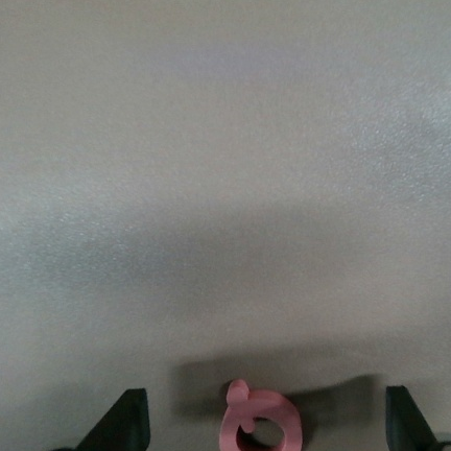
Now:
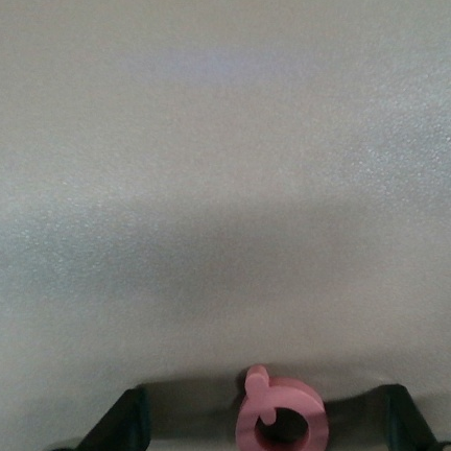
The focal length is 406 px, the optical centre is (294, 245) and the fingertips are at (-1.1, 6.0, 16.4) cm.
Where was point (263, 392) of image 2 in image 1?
[242, 403]
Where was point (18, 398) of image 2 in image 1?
[25, 388]
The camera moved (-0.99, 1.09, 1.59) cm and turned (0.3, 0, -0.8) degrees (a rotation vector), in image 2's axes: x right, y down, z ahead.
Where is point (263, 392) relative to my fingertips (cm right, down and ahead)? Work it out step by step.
Match in image 1: (242, 403)
Lens distortion: small
With the camera's turn undone = (242, 403) rotated by (-0.3, 0, 0.8) degrees = (240, 405)
Parallax in x = 240 - 263 = -23 px
Pixels from centre = 240 - 294 = -54 px
Depth = (focal length * move right - pixels from centre * move ahead) / parallax = (406 * (-0.99) - (-54) * 1.59) / (-23) = (-401.94 - (-85.86)) / (-23) = -316.08 / (-23) = 13.7 cm
Right of the camera = (x - centre x) * depth / focal length = (263 - 294) * 13.7 / 406 = -1.0 cm
Down from the camera = (y - centre y) * depth / focal length = (392 - 245) * 13.7 / 406 = 5.0 cm
Offset = (right, down, depth) - fingertips = (-1.0, 5.0, 13.7) - (-1.1, 6.0, 16.4) = (0.1, -1.0, -2.7) cm
Would the fingertips close on that exact spot? maybe
